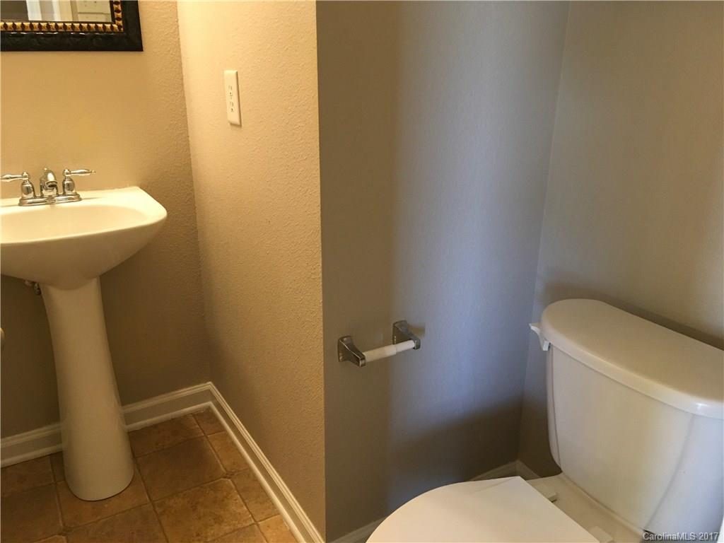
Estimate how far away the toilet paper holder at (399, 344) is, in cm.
131.1
